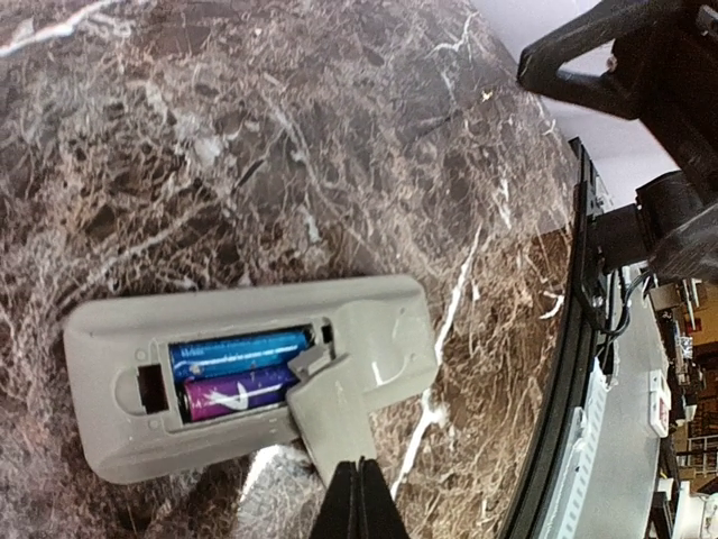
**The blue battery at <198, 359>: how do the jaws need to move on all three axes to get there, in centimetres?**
That's 4 centimetres to the left, 3 centimetres up and 1 centimetre forward.

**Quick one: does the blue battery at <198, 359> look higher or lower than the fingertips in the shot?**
The blue battery at <198, 359> is higher in the shot.

